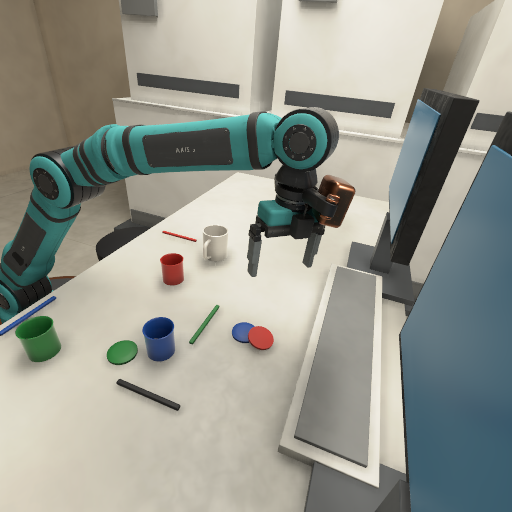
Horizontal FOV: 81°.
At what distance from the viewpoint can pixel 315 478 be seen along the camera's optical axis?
46.4 cm

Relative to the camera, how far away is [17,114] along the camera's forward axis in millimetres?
3532

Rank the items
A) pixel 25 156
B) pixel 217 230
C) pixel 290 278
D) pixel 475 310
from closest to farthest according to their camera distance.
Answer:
1. pixel 475 310
2. pixel 290 278
3. pixel 217 230
4. pixel 25 156

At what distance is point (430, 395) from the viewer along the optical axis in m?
0.296

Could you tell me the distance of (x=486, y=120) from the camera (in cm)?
158.1

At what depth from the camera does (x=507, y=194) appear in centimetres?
25.3

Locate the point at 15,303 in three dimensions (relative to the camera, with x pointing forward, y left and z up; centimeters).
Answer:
(96.6, 77.4, -15.3)

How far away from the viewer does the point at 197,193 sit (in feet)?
7.688

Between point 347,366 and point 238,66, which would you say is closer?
point 347,366

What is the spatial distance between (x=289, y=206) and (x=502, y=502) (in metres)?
0.382

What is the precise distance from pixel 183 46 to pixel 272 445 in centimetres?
224.8

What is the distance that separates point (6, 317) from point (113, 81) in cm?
348.5

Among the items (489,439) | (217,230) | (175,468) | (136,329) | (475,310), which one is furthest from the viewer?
(217,230)

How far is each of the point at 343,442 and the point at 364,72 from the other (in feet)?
5.998

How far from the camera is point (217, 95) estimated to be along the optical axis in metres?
2.002

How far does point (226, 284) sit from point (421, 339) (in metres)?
0.592

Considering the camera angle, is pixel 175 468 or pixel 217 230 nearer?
pixel 175 468

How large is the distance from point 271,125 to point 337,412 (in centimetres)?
49.9

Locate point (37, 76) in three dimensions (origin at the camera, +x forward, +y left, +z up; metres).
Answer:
(3.631, 2.642, 2.170)

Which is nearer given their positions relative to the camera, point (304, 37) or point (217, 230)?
point (217, 230)

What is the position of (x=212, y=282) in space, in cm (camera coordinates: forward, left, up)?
(88.3, 12.8, -7.8)

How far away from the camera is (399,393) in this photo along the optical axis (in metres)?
0.623

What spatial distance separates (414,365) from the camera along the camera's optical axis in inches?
14.30
